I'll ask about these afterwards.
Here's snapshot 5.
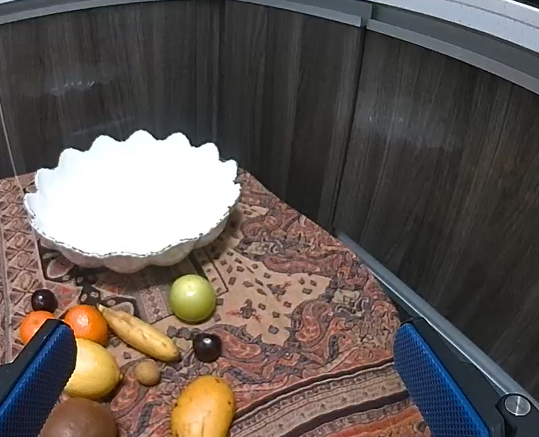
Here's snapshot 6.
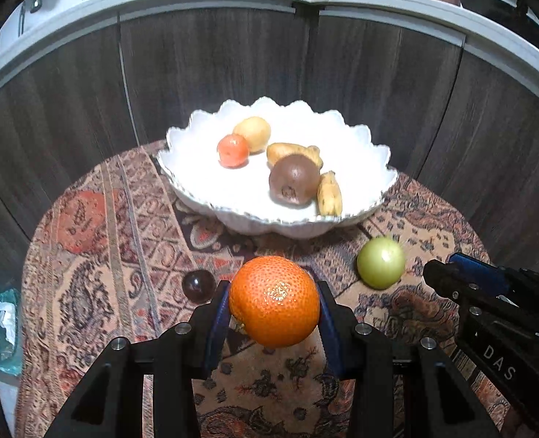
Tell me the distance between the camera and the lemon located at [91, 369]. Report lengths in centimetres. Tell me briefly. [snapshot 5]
The lemon located at [91, 369] sits 28.6 cm from the camera.

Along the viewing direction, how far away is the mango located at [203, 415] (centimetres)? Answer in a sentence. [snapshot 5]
From the lens, the mango located at [203, 415] is about 28.0 cm away.

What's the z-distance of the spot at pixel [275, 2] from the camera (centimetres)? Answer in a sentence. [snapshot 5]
The estimated depth of the spot at pixel [275, 2] from the camera is 55.4 cm.

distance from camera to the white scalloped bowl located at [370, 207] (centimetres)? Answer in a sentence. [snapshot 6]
Looking through the camera, the white scalloped bowl located at [370, 207] is about 17.8 cm away.

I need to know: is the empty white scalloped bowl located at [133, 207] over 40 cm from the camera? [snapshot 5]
yes

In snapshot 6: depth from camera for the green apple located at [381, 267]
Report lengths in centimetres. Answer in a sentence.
Along the camera's viewing axis, the green apple located at [381, 267] is 17.6 cm out.

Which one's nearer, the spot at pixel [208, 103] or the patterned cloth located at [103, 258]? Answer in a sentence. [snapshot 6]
In the comparison between the spot at pixel [208, 103] and the patterned cloth located at [103, 258], the closer to the camera is the patterned cloth located at [103, 258].

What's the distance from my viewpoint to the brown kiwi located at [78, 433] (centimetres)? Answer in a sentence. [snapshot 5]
The brown kiwi located at [78, 433] sits 23.7 cm from the camera.

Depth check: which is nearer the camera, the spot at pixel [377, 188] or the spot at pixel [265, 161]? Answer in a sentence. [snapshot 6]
In the comparison between the spot at pixel [377, 188] and the spot at pixel [265, 161], the closer to the camera is the spot at pixel [377, 188].

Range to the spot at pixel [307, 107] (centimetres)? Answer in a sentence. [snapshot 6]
The spot at pixel [307, 107] appears at a camera distance of 34.7 cm.

